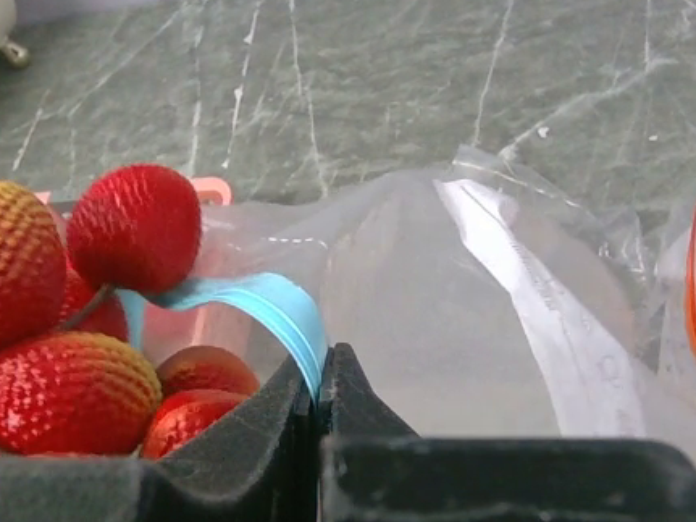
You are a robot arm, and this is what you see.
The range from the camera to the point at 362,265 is 429 mm.
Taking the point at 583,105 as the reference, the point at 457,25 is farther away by 80 mm.
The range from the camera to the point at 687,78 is 474 mm.
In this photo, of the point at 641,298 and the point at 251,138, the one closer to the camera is the point at 641,298.
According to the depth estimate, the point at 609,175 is 446 mm from the camera.
